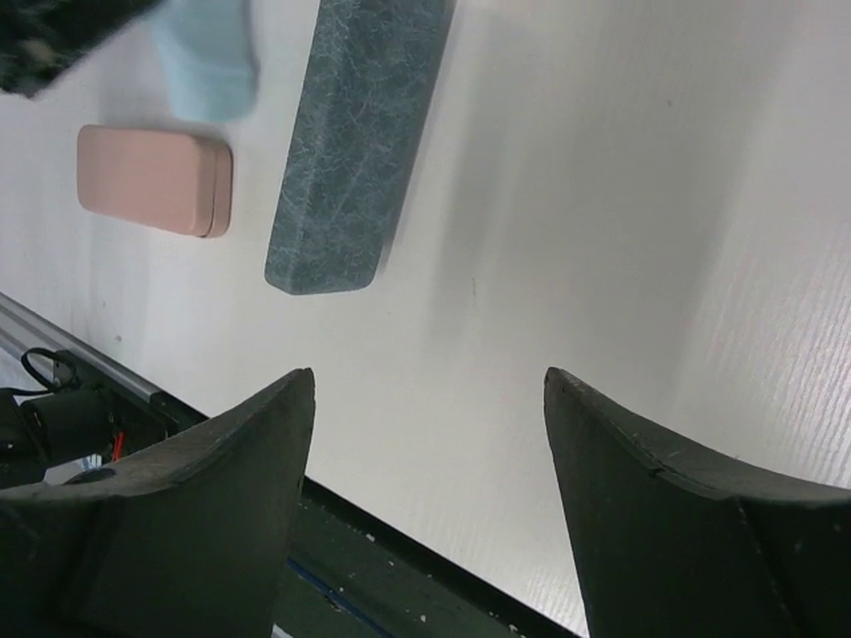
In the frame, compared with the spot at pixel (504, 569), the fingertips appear higher.
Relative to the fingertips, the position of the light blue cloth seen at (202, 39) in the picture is higher.
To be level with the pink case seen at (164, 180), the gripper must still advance 23cm.
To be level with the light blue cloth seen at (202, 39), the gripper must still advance 29cm.
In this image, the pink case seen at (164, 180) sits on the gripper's left.
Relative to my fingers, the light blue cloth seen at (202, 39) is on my left.
